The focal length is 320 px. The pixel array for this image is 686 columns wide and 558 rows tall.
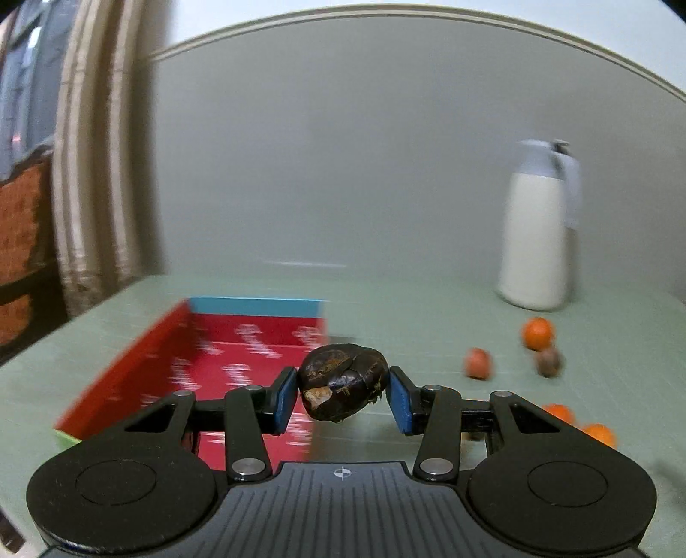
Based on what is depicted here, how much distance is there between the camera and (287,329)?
35.3 centimetres

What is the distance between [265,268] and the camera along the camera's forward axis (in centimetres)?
64.0

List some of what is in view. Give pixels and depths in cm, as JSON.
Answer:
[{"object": "tabletop", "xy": [407, 309], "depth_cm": 46.1}, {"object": "open box", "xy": [214, 356], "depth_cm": 33.2}]

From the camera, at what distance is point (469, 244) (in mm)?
557

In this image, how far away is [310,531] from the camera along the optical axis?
4.3 centimetres

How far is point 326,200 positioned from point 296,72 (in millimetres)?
268

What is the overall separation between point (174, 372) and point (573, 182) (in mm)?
547

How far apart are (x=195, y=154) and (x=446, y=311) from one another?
22.85 inches

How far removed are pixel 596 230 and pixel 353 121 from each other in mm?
532

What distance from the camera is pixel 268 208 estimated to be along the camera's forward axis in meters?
0.599

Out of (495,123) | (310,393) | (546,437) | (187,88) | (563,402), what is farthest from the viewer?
(187,88)

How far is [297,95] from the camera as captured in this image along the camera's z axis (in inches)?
20.30

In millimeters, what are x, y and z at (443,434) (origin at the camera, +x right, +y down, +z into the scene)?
(26, 35, 74)

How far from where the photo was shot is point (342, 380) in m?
0.128

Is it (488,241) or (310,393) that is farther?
(488,241)

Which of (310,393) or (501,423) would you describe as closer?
(501,423)

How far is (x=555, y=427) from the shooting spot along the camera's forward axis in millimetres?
68

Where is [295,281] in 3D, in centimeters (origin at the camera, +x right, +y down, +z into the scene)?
(-8.6, -2.6, 58.7)
